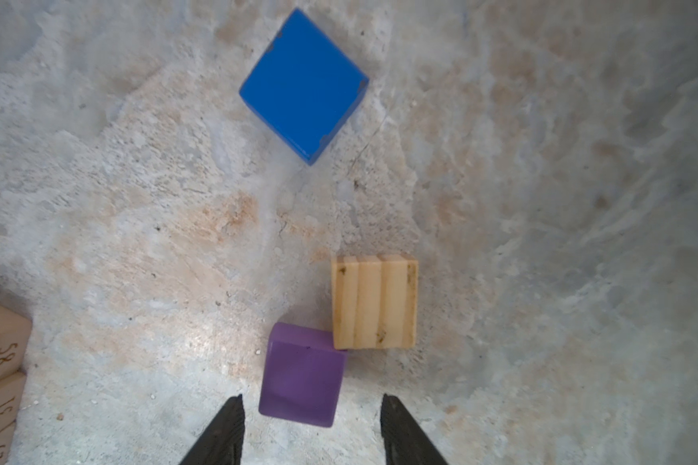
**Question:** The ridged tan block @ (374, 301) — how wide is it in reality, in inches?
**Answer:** 1.2in

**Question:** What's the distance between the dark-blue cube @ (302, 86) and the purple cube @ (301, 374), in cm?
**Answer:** 9.1cm

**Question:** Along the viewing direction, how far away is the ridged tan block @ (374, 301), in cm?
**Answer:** 9.5cm

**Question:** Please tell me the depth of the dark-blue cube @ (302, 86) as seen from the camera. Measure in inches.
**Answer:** 3.3in

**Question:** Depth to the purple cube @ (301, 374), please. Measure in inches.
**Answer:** 3.9in

